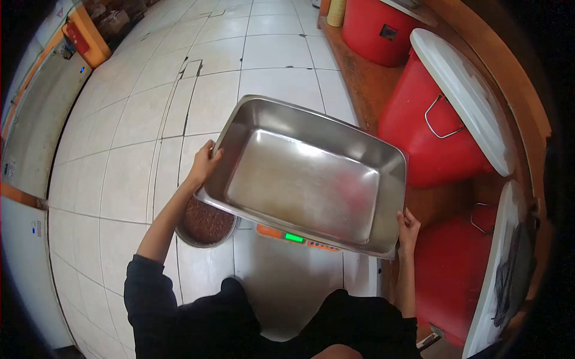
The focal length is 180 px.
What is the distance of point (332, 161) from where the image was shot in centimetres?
60.0

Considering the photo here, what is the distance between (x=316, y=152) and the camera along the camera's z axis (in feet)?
1.99

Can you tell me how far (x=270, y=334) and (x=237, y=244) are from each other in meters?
0.36

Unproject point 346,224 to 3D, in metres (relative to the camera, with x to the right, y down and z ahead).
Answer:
(0.220, 0.144, 0.537)

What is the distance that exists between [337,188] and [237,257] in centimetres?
42.0

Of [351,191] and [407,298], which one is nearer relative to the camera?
[407,298]

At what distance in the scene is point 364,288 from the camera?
1.849 ft

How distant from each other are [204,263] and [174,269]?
141 mm

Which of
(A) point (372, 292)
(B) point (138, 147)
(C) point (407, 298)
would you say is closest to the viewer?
(C) point (407, 298)

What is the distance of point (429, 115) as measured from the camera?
0.29 m

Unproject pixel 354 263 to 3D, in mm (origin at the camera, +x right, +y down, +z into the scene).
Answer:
(295, 324, 602)

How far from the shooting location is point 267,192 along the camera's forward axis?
1.859 ft

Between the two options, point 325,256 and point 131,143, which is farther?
point 131,143

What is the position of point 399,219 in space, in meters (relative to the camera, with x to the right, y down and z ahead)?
(0.319, 0.108, 0.394)

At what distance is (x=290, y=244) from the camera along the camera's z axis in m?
0.59

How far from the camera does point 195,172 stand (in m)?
0.36

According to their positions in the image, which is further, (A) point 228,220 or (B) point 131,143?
(B) point 131,143

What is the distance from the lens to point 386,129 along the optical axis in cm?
57.9

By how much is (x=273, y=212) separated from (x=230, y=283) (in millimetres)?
299

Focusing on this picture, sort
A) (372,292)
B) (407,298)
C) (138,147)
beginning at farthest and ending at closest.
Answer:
1. (138,147)
2. (372,292)
3. (407,298)

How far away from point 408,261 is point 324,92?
80.5 centimetres

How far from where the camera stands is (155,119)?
0.76 m

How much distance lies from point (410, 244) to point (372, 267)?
331 millimetres
